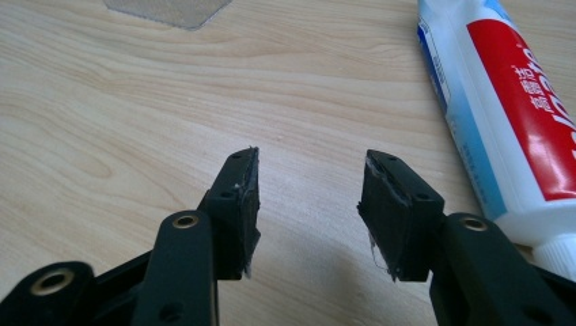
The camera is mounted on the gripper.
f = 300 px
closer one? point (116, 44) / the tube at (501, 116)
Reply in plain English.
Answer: For point (116, 44) versus the tube at (501, 116), closer to the camera is the tube at (501, 116).
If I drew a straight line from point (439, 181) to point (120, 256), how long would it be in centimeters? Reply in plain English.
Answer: The distance from point (439, 181) to point (120, 256) is 15.2 cm.
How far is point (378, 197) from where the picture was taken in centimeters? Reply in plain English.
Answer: The z-distance from the camera to point (378, 197) is 9.1 cm.
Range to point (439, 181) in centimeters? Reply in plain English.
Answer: Relative to the camera, point (439, 181) sits at a depth of 14.2 cm.
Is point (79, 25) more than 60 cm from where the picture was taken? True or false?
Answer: False
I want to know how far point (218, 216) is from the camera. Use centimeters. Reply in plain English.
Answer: The picture puts point (218, 216) at a depth of 7.4 cm.
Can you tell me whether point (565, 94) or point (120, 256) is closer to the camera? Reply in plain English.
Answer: In this photo, of point (565, 94) and point (120, 256), the one closer to the camera is point (120, 256).
